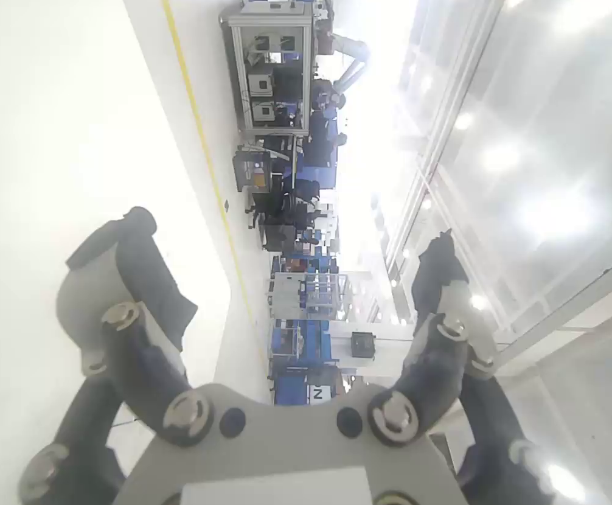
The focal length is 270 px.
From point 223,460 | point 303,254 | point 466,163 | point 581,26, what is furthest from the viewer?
point 303,254

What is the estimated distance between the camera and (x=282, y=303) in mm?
5843

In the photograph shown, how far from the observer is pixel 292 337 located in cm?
590.7

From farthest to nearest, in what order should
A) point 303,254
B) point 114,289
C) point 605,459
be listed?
point 303,254 → point 605,459 → point 114,289

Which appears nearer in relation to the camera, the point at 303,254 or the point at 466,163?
the point at 466,163

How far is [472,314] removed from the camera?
97 millimetres

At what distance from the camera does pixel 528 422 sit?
4.419 m

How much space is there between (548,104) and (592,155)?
104.5 centimetres

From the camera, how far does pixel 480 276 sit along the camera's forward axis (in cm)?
505.9

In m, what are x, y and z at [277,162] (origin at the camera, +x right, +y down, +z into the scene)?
(-0.399, -1.247, 3.594)

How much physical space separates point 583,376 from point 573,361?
0.198 m

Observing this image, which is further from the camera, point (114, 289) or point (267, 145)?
point (267, 145)

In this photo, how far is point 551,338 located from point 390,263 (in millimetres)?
4108

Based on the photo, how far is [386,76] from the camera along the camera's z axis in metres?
5.936

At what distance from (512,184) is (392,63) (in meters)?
3.889

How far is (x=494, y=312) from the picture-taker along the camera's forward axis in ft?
15.752

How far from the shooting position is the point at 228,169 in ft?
9.749

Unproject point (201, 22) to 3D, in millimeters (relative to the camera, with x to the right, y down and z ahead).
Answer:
(-846, -1851, 1988)

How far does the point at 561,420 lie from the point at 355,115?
238.27 inches

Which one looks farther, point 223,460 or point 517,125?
point 517,125

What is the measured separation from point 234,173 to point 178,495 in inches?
136.15

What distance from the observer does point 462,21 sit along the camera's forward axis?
15.032 feet

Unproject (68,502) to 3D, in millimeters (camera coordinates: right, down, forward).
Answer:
(-59, 61, 70)
